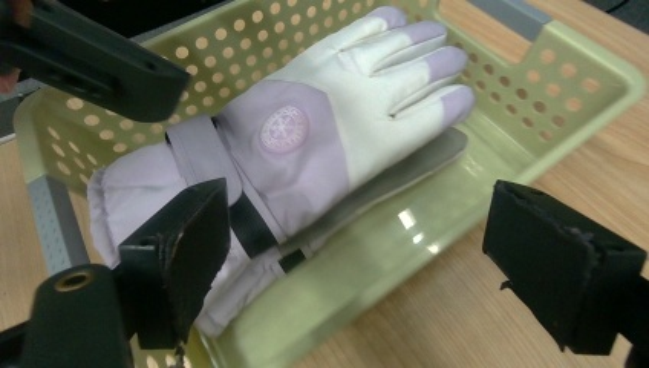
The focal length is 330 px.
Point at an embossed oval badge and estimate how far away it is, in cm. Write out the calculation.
Position in the image: (285, 129)
Edge pixels: (267, 149), (302, 113)
Apparent size = sqrt((302 - 267)^2 + (149 - 113)^2) = 50 px
Physical size: about 2.8 cm
Distance = focal length * physical size / apparent size = 330 * 2.8 / 50 = 18.5 cm
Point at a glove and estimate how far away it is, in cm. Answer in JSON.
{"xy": [362, 100], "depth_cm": 19.1}
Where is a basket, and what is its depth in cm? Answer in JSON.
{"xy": [553, 95], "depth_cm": 21.3}
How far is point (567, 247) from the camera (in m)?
0.066
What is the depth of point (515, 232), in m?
0.079
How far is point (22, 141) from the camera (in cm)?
18.4
